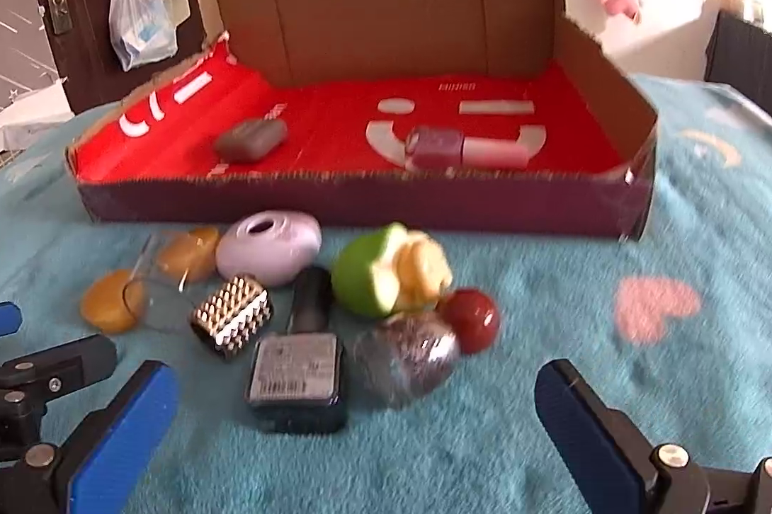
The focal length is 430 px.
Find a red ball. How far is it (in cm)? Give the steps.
Location: (469, 311)
Edges: (455, 290), (489, 345)
Size in pixels = sqrt((489 - 455)**2 + (345 - 290)**2) = 65 px
True size ~ 2.5 cm
Depth = focal length * true size / size in pixels = 430 * 2.5 / 65 = 16.5 cm
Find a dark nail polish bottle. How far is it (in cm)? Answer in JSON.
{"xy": [296, 385], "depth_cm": 14.0}
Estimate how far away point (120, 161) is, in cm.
30.3
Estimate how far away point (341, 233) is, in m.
0.235
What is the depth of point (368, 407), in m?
0.150
